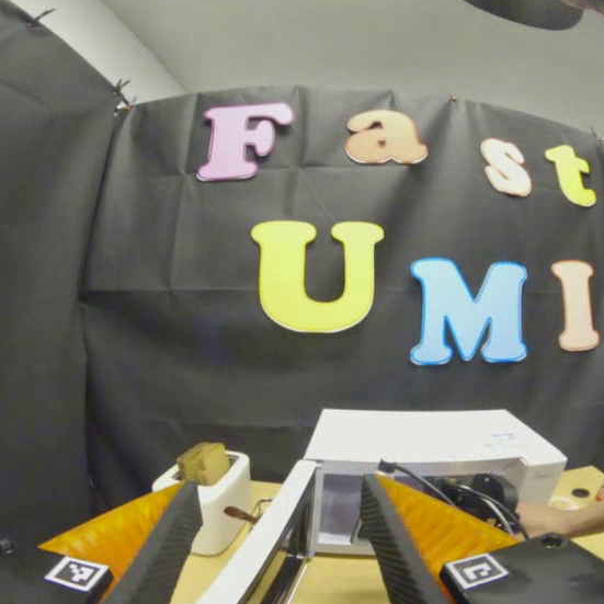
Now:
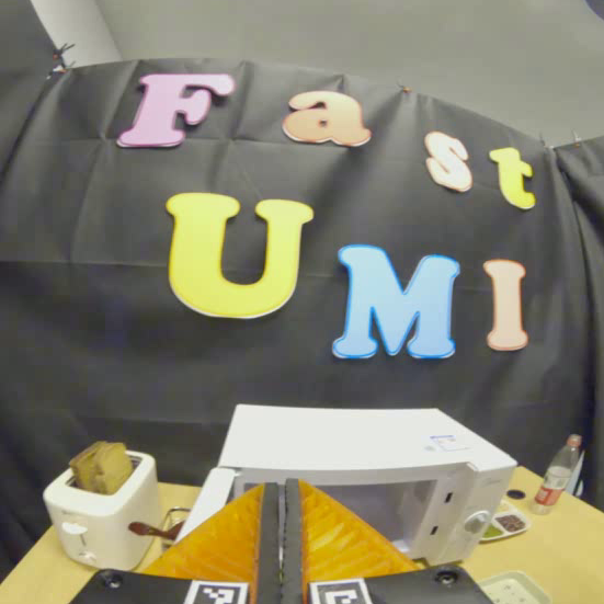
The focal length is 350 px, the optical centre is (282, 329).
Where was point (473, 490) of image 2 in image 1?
[523, 483]
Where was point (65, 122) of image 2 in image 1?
[143, 159]
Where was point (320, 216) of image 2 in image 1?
[391, 234]
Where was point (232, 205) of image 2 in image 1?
[310, 230]
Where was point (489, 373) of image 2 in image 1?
[562, 373]
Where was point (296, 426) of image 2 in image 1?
[374, 427]
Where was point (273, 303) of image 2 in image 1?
[354, 317]
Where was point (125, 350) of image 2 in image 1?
[224, 363]
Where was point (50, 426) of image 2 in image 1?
[155, 432]
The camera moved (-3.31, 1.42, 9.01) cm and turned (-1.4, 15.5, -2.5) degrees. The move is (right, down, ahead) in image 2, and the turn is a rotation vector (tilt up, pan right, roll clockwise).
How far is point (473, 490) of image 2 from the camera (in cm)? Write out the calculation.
In image 1: (523, 483)
Lens distortion: too large to triangulate
Depth by eye ~ 40.8 cm
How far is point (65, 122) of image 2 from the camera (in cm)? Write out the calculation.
In image 1: (143, 159)
Lens distortion: too large to triangulate
Depth by eye ~ 68.3 cm
